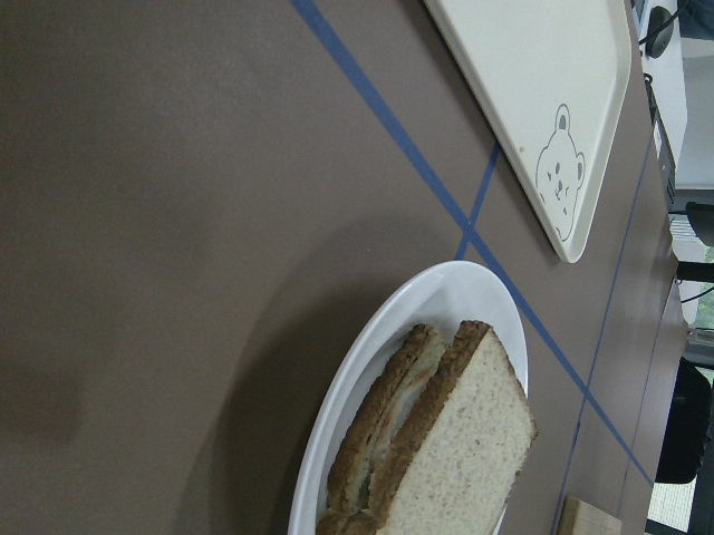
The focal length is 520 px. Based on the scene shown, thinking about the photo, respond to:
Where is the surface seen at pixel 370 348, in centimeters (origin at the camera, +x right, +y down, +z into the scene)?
(0.6, 3.4, 22.8)

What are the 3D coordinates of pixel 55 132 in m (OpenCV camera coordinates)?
(-0.085, -0.039, 0.146)

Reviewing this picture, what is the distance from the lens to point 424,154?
294mm

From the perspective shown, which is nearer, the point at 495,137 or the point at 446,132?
the point at 446,132

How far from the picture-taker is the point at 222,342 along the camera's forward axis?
200 mm

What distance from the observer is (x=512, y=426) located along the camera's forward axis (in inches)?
11.56

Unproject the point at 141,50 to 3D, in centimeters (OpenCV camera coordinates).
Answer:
(-6.8, -6.9, 16.2)

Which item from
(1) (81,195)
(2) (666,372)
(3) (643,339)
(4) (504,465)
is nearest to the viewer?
(1) (81,195)

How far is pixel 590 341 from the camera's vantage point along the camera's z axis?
24.69 inches

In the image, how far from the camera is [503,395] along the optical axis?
11.10 inches

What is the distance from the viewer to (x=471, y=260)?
35.4 centimetres

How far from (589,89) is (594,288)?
229 millimetres

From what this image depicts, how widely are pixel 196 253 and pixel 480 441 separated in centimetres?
17.5

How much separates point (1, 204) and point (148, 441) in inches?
3.58

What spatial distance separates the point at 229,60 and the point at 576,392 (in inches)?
21.85

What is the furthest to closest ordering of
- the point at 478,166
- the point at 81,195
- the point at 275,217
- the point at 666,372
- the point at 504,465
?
the point at 666,372 > the point at 478,166 > the point at 504,465 > the point at 275,217 > the point at 81,195

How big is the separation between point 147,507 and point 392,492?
0.330ft

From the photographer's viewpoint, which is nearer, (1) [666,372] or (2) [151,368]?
(2) [151,368]

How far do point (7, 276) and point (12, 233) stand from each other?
0.01 meters

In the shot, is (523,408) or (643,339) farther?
(643,339)

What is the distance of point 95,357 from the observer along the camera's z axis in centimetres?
16.2

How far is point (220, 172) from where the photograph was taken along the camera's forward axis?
190 mm

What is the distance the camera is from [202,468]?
7.83 inches
